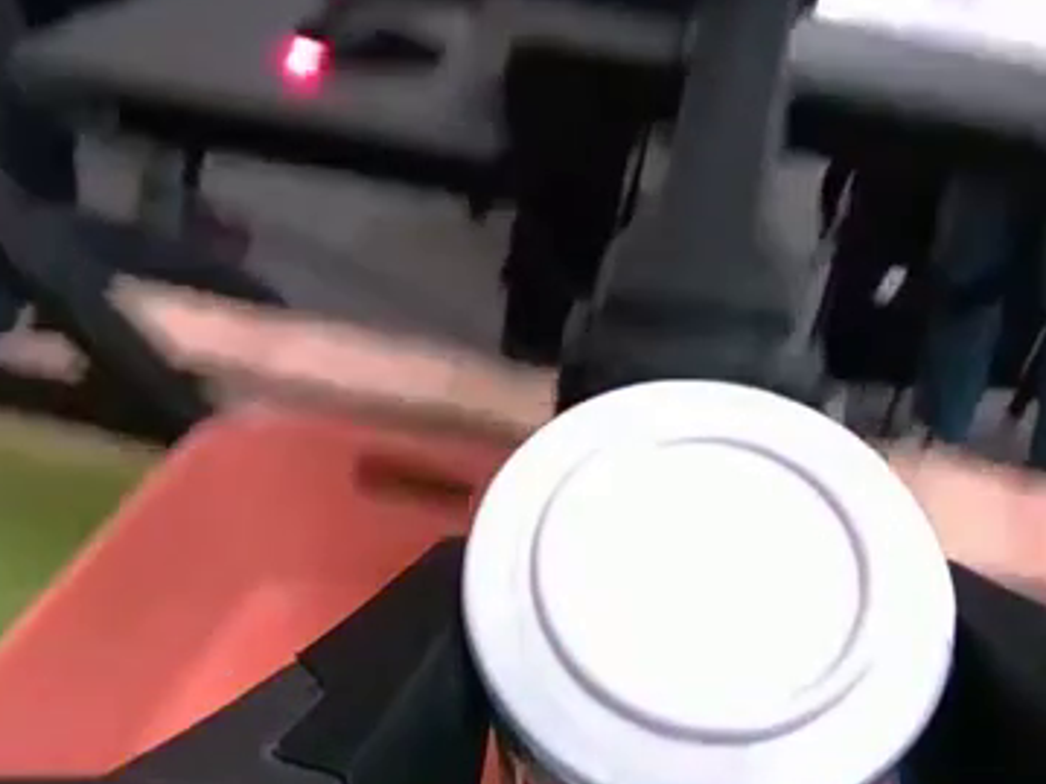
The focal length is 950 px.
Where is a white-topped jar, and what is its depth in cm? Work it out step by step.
Position in the image: (712, 593)
Opposite edges: (473, 649), (951, 649)
Size in the image = 951 − 473 = 478 px
Real size ≈ 4.3 cm
Depth = focal length × real size / size in the image = 950 × 4.3 / 478 = 8.5 cm
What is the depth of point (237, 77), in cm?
69.5
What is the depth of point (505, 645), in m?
0.08
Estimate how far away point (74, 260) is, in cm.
34.1
